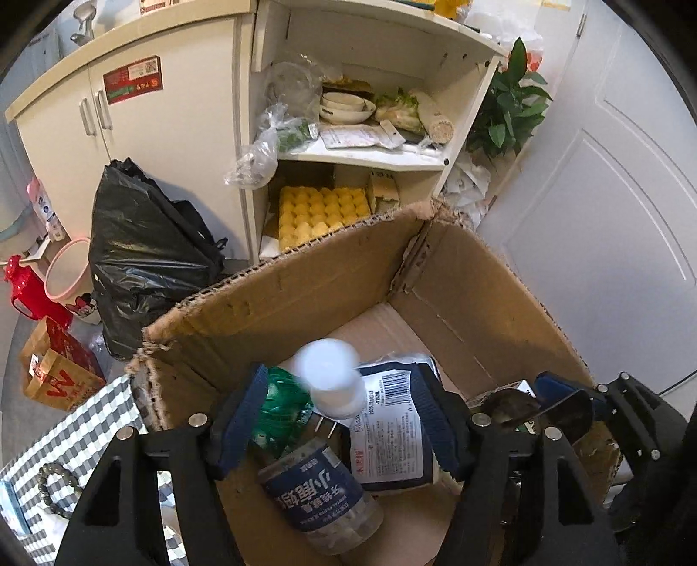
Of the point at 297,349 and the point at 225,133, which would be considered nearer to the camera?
the point at 297,349

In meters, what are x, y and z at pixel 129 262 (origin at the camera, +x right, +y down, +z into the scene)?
(-0.482, -0.085, 0.480)

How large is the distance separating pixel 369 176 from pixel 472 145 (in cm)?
42.9

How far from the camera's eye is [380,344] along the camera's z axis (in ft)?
0.925

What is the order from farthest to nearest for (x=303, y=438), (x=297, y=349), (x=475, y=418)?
1. (x=297, y=349)
2. (x=303, y=438)
3. (x=475, y=418)

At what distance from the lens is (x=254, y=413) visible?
0.310 ft

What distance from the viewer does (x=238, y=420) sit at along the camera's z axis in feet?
0.261

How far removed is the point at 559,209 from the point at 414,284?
677 millimetres

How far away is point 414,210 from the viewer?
0.179 metres

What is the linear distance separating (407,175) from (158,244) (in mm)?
783

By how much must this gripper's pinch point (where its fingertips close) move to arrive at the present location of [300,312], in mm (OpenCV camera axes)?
(-27, -25, 63)

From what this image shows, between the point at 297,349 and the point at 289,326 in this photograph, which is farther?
the point at 297,349

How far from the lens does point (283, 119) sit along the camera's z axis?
451mm

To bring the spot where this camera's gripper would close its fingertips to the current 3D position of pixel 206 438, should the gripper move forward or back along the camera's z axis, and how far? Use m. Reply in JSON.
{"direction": "back", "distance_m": 0.062}

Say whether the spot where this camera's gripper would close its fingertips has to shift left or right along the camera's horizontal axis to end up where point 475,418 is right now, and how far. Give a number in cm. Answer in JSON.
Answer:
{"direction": "right", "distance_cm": 4.6}

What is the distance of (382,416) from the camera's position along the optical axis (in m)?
0.211

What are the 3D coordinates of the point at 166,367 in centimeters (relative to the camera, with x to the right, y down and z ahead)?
(-8.7, 3.5, 11.3)

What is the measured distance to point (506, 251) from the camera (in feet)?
2.636

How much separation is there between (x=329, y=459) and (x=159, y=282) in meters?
0.561

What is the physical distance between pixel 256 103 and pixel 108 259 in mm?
490

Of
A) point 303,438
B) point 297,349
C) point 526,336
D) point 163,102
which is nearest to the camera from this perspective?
point 526,336

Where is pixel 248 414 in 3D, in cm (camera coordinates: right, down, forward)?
(-3.3, 4.3, 8.9)

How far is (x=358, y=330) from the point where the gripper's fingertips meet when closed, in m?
0.156

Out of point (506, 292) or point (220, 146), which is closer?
point (506, 292)

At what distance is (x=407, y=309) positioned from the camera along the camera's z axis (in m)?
0.287

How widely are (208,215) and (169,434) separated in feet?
2.154

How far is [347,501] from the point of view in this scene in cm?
14.9
